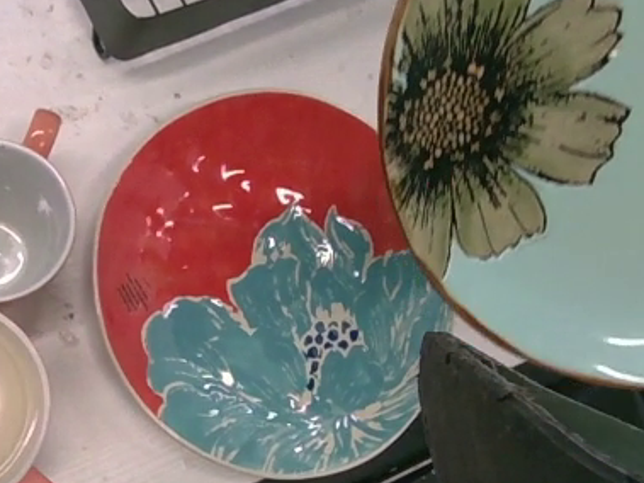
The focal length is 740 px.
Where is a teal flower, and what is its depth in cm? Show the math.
Pixel: (281, 368)
Endpoints: (238, 278), (376, 450)
Span in pixels = √((376 − 238)² + (450 − 278)²) = 221 px
True span ≈ 12.1 cm
Distance = focal length × true span / span in pixels = 740 × 12.1 / 221 = 40.5 cm
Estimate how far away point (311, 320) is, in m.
0.421
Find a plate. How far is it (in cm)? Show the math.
Pixel: (272, 305)
Endpoints: (187, 113), (340, 470)
Span in pixels = √((340 − 187)² + (470 − 113)²) = 388 px
True span ≈ 21.0 cm
Distance = focal length × true span / span in pixels = 740 × 21.0 / 388 = 40.1 cm
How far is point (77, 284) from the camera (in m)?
0.393
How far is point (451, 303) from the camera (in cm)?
23.6
